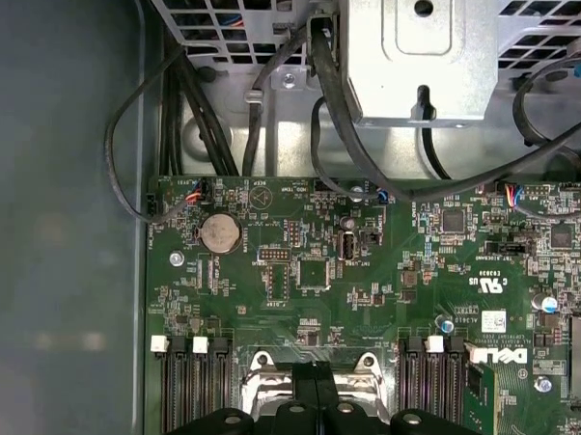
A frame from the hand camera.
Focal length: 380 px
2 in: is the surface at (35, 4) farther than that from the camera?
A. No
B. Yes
B. Yes
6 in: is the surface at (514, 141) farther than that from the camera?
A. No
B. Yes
B. Yes
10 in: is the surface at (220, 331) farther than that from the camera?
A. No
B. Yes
A. No
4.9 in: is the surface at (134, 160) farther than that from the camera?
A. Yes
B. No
A. Yes
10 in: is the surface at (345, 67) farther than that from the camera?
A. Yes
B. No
B. No
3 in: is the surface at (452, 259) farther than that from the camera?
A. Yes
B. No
A. Yes
